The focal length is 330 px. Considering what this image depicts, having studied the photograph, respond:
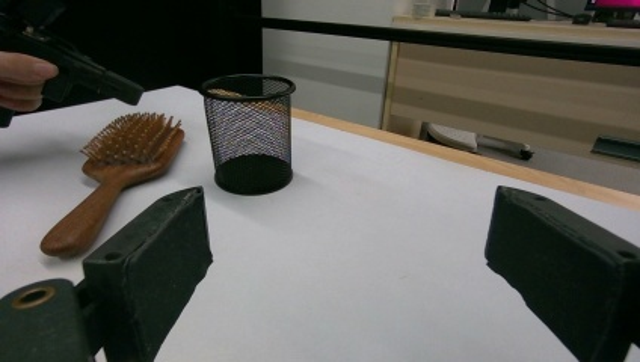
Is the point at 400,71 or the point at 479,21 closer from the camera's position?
the point at 479,21

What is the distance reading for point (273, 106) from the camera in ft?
0.951

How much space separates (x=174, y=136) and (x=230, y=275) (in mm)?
225

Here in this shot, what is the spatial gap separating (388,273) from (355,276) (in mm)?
24

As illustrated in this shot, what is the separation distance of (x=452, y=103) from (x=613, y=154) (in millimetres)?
582

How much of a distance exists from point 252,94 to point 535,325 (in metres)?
0.305

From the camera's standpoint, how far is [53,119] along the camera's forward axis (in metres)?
0.482

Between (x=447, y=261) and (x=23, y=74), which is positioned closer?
(x=447, y=261)

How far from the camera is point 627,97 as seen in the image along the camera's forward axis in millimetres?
1060

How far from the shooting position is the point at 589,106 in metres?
1.124

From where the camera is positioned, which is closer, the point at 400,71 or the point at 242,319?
the point at 242,319

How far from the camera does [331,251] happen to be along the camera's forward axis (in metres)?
0.255

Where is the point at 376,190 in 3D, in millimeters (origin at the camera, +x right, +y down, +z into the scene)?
(59, 11, 340)

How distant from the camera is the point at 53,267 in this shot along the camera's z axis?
0.227 m

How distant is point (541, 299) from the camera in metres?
0.082

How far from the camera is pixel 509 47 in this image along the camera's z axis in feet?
3.011

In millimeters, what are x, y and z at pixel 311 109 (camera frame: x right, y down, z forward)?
(-41, -387, 1787)

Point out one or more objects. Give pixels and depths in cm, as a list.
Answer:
- hairbrush (129,154): 33.9 cm
